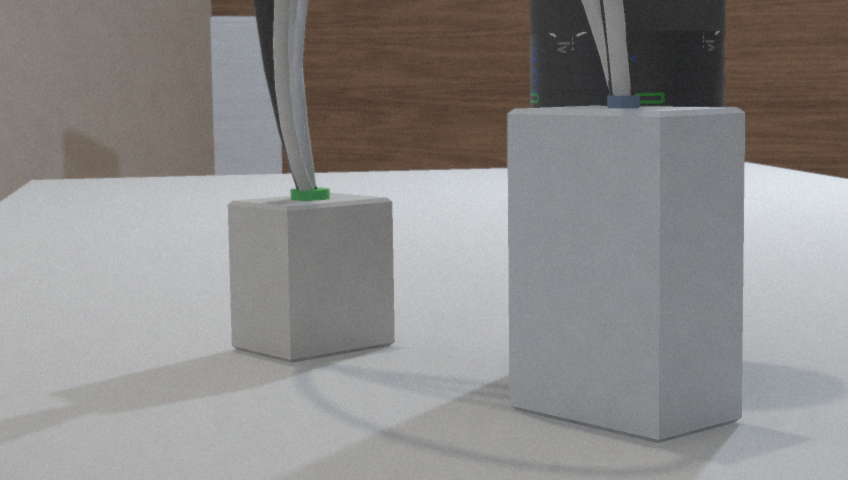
Input: Give me the range from the camera to the surface at (720, 177). (Unit: m)
Output: 0.6 meters
Input: Can you estimate how far the surface at (78, 209) is from the surface at (754, 12)? (Unit: m)
Output: 2.5 meters
Input: please estimate depth for the surface at (574, 121)
(Unit: m)
Output: 0.6 meters
